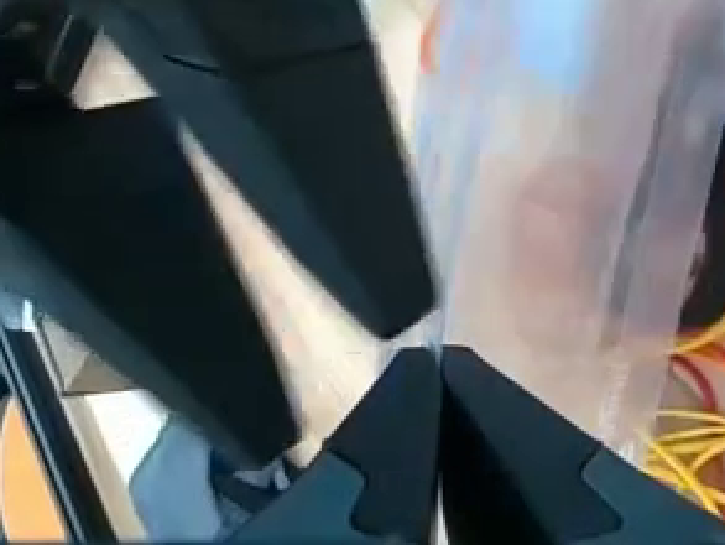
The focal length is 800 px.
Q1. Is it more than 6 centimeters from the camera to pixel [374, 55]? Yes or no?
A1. yes

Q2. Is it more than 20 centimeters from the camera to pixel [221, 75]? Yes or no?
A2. no

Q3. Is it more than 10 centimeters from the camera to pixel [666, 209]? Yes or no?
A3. yes

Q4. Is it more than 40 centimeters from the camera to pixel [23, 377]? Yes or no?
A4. yes

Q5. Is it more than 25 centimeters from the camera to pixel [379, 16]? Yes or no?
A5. yes

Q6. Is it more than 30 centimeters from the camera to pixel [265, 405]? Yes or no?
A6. no

